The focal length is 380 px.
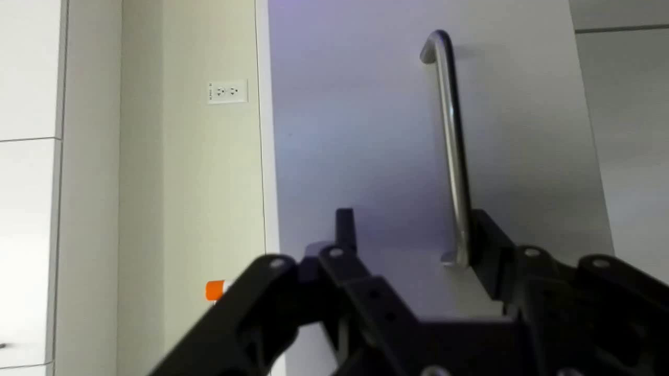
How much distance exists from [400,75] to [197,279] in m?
0.924

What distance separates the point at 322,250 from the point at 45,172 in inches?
33.01

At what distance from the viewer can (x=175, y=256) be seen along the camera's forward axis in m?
0.984

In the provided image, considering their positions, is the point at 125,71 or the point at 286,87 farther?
the point at 125,71

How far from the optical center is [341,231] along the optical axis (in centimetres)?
14.3

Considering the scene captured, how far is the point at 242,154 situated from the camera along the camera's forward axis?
1026 millimetres

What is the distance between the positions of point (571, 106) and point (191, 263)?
96.3cm

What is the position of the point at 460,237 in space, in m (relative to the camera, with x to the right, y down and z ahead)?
(0.051, 0.020, 0.158)

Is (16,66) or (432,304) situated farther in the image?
(16,66)

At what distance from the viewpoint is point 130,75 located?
106.2 cm

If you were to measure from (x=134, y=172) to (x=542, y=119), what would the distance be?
1.052m

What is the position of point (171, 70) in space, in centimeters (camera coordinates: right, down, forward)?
(-45.9, -33.0, 106.3)

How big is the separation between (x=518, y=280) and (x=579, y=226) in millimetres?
89

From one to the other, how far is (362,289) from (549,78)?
150 millimetres

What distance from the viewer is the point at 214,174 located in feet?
3.332

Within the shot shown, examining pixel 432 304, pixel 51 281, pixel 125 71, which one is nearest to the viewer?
pixel 432 304

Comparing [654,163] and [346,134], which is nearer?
[346,134]

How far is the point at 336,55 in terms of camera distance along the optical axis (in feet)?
0.601

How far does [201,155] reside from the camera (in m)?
1.024

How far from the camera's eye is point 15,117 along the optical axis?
75.8cm

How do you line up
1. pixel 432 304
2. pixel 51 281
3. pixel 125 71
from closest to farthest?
pixel 432 304, pixel 51 281, pixel 125 71

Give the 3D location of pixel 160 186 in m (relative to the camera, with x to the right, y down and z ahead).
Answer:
(-0.464, -0.008, 1.012)

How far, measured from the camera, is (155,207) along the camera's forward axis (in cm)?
100.4
